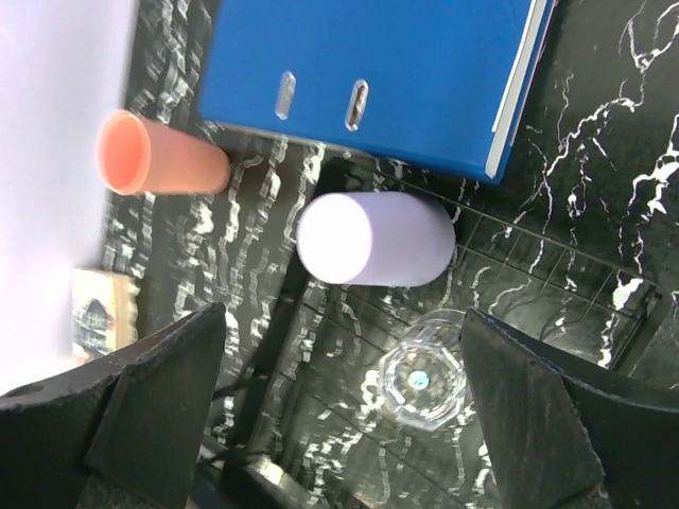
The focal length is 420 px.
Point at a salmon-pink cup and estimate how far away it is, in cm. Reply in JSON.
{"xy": [185, 169], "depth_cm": 47.2}
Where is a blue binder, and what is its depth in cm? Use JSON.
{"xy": [414, 82], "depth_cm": 32.8}
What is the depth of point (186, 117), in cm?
57.8
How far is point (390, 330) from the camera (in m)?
0.43
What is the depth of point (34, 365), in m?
0.70
